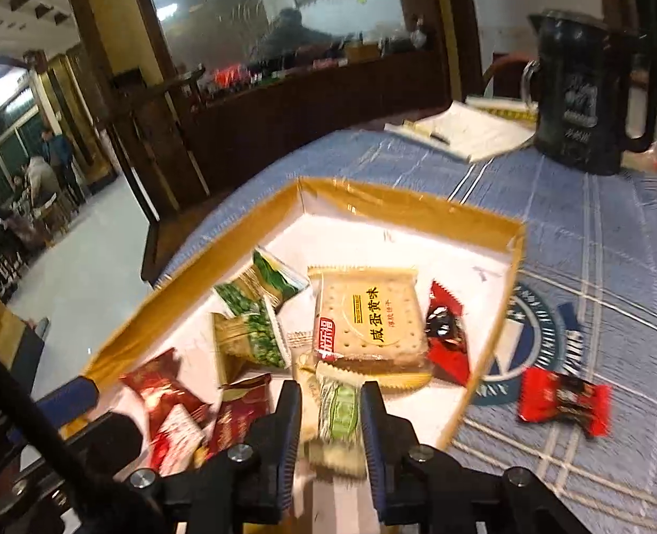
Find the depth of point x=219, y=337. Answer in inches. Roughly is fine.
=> 8 inches
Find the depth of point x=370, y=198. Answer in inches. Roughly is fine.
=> 12 inches
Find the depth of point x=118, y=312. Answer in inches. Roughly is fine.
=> 64 inches
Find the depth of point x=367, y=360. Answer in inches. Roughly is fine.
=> 7 inches
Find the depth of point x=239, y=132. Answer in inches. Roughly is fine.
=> 47 inches
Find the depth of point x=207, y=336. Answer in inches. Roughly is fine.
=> 10 inches
